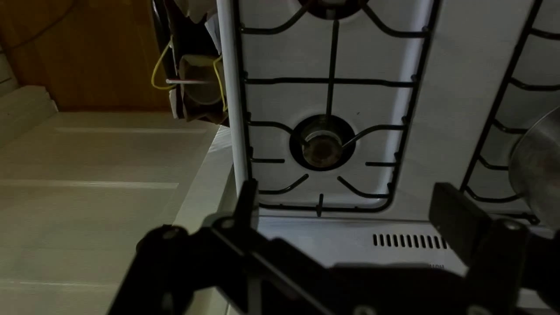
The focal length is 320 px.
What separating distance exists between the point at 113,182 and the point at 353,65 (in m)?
0.896

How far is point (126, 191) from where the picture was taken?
0.978 metres

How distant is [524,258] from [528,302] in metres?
0.526

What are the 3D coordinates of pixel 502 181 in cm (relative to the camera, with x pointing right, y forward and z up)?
(32.9, 48.0, -3.4)

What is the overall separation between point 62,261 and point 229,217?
84.2 centimetres

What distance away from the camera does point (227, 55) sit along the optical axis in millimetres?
399

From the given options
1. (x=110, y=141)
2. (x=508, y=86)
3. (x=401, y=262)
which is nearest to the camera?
(x=508, y=86)

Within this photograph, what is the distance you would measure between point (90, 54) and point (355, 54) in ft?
4.430

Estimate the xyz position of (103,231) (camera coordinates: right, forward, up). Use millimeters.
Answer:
(-467, 838, -189)

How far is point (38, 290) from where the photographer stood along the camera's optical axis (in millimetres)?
694

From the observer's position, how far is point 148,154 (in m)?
1.155

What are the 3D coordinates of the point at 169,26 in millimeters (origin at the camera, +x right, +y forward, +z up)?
(-208, 592, 245)

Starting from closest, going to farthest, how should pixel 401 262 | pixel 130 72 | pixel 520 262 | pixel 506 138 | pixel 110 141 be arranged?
pixel 520 262 → pixel 506 138 → pixel 401 262 → pixel 110 141 → pixel 130 72

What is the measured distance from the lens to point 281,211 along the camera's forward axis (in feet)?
1.760

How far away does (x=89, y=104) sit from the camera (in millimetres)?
1470

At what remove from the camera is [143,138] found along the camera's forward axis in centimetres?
125.4

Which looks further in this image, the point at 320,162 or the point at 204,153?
the point at 204,153

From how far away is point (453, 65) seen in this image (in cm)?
39.6

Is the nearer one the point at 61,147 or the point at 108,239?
the point at 108,239

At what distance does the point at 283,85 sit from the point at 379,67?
125mm

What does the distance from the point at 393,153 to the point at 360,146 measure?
0.051m

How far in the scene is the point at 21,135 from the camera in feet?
4.197

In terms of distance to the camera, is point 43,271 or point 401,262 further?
point 43,271
